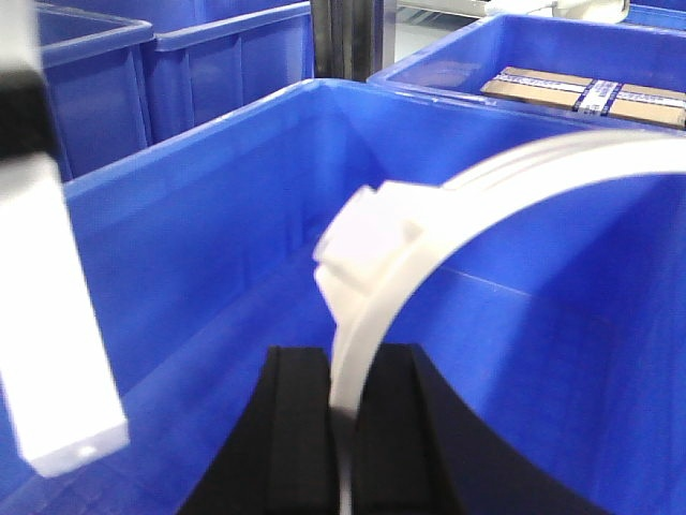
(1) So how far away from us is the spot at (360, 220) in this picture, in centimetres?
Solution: ~11.0 cm.
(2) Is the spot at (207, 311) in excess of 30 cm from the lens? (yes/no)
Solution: Yes.
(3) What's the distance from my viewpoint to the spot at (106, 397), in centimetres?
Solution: ~13.5 cm.
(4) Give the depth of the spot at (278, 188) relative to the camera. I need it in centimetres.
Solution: ~46.8 cm.
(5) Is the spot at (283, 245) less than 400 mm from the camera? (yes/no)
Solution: No.
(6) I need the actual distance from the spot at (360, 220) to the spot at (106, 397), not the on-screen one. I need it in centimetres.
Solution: ~8.1 cm.
